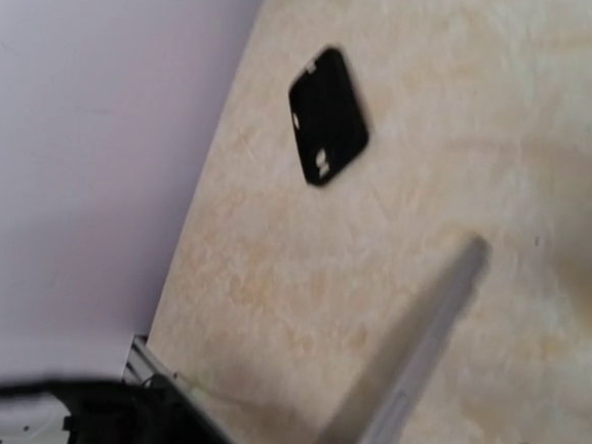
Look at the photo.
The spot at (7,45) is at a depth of 592 mm.
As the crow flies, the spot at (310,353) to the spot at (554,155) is 245 mm.
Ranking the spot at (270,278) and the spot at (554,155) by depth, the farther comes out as the spot at (270,278).
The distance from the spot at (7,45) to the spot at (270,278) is 448 mm.
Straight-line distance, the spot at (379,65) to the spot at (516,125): 174 mm.
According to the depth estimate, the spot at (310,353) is 428 mm from the camera.
